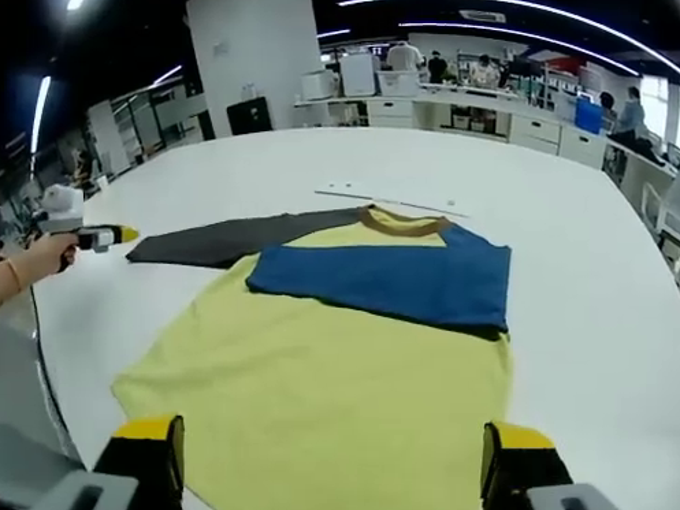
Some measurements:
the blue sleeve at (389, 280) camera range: 0.31 metres
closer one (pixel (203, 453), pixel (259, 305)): pixel (203, 453)
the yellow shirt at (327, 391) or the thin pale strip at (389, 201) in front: the yellow shirt
